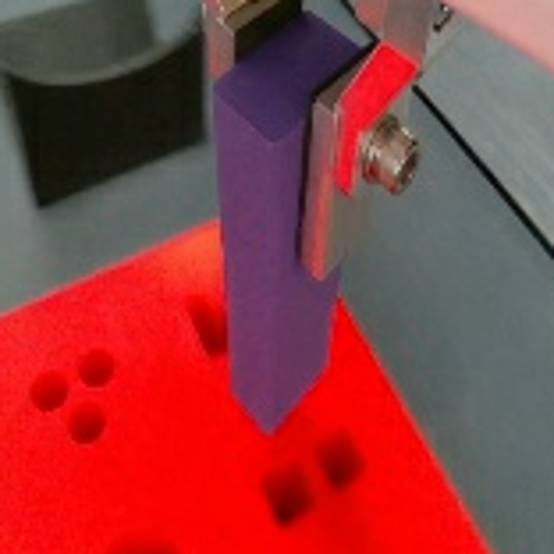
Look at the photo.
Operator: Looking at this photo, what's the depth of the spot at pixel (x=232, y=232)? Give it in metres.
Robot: 0.152 meters, roughly.
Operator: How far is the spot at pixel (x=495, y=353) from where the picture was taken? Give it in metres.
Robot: It's 0.324 meters away.
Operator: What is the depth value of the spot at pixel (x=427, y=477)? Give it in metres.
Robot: The depth is 0.224 meters.
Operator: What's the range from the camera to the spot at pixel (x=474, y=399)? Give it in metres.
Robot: Maybe 0.306 meters.
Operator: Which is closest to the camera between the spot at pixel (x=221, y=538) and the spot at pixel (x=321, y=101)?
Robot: It's the spot at pixel (x=321, y=101).
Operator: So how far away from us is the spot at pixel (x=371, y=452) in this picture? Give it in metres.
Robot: Approximately 0.226 meters.
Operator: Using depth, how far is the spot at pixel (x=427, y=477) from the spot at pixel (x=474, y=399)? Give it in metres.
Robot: approx 0.095 meters
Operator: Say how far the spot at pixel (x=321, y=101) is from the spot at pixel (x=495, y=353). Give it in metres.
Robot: Around 0.243 meters, point to point.
